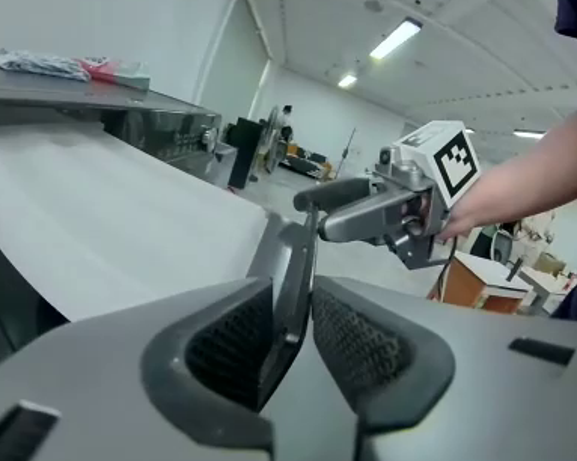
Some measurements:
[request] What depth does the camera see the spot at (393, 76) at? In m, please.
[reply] Somewhere near 3.88 m.
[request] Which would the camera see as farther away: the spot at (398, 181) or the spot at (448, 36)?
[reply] The spot at (448, 36) lies farther out.
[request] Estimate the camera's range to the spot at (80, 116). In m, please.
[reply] Depth: 0.20 m.
